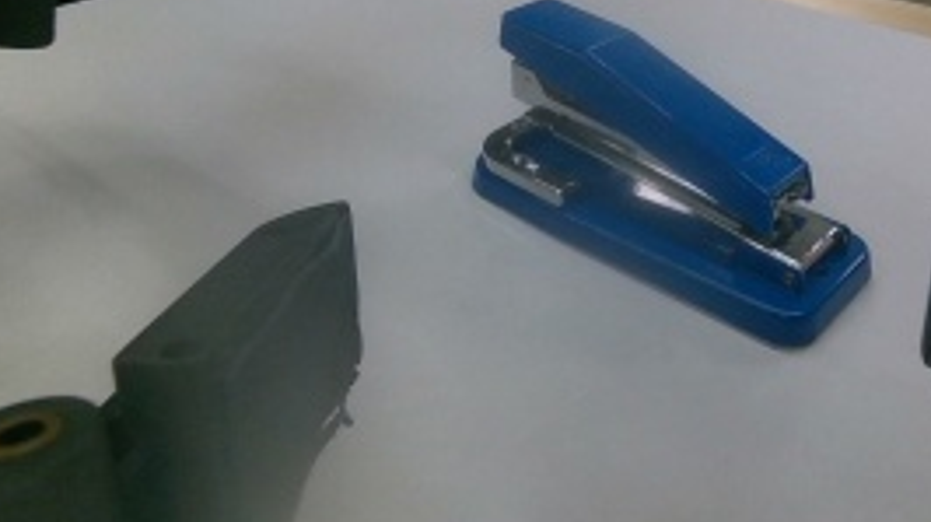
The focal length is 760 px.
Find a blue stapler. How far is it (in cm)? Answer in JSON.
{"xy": [631, 166], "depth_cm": 23.7}
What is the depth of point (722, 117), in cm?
22.2
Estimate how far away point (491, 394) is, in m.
0.196
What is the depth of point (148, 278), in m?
0.239
